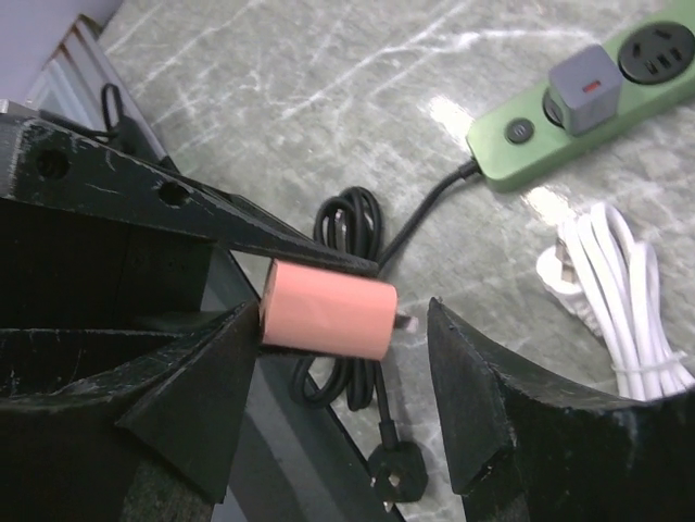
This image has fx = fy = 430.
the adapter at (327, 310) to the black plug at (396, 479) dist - 19 centimeters
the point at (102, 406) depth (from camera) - 6 centimeters
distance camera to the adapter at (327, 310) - 14 centimeters
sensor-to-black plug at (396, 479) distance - 27 centimeters
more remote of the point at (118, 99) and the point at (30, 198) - The point at (118, 99)
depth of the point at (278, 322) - 13 centimeters
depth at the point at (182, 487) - 9 centimeters
